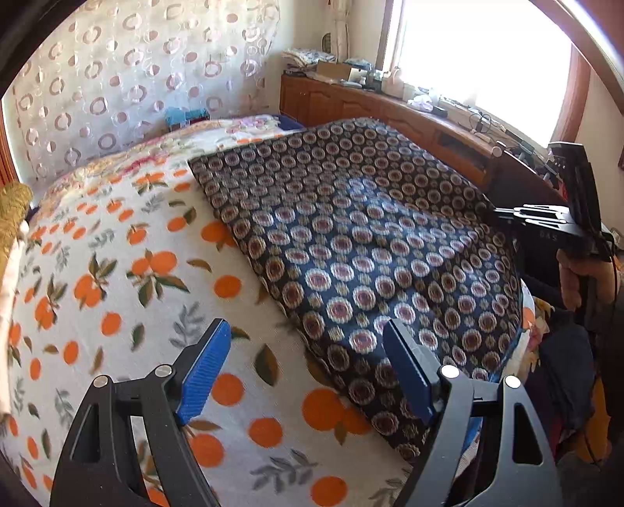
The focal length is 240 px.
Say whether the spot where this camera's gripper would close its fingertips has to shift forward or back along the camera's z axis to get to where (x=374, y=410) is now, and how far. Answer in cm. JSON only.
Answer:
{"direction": "back", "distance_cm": 2.2}

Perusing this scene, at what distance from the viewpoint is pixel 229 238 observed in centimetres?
19.6

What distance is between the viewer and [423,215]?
8.98 inches

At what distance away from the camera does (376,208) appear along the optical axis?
220 mm

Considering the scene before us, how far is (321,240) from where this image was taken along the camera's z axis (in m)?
0.182

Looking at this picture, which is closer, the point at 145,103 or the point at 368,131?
the point at 368,131

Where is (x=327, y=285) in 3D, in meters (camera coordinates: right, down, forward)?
(0.014, 0.016, 0.154)

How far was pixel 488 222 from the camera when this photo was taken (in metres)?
0.231

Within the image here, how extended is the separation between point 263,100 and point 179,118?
77.2 centimetres

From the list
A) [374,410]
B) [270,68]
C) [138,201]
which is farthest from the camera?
[270,68]

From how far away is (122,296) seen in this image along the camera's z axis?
14.4 centimetres

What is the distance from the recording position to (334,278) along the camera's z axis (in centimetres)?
15.8

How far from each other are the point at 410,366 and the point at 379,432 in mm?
61

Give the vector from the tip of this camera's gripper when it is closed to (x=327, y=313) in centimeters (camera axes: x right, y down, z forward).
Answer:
(1.2, -0.4, 0.9)

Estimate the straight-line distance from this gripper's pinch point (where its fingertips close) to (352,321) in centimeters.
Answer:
2.8

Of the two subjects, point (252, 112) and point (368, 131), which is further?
point (252, 112)

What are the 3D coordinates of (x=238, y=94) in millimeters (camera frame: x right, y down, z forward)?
(-577, -1405, 1611)

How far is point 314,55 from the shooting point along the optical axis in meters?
1.428

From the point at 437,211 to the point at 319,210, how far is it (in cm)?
14.2

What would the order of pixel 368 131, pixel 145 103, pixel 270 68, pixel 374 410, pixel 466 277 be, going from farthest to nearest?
pixel 270 68, pixel 145 103, pixel 368 131, pixel 466 277, pixel 374 410

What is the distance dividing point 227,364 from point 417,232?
0.190 m

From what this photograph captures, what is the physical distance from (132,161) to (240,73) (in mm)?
1288

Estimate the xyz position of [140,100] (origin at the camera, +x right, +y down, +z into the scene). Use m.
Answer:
(-1.260, -1.212, 1.166)

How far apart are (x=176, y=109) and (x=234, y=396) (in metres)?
2.068

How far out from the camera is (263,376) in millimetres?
127

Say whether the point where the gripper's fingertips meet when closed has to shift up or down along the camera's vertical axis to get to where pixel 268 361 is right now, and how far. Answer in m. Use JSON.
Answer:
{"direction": "down", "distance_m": 0.026}
